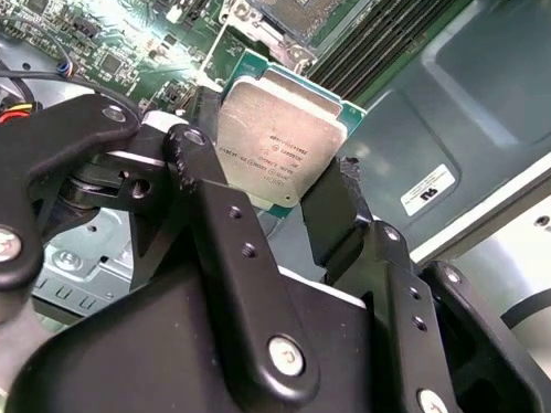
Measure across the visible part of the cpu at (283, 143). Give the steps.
Physical size ≈ 4.3 cm
Edges: (218, 108), (326, 166)
Apparent size = sqrt((326 - 218)^2 + (166 - 108)^2) = 123 px
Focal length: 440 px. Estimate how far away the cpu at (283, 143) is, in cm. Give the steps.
Distance = focal length * physical size / apparent size = 440 * 4.3 / 123 = 15.4 cm
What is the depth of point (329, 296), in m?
0.092
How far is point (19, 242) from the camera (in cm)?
6.3
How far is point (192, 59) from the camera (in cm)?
30.3
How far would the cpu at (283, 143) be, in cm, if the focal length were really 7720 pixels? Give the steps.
Distance = focal length * physical size / apparent size = 7720 * 4.3 / 123 = 269.9 cm
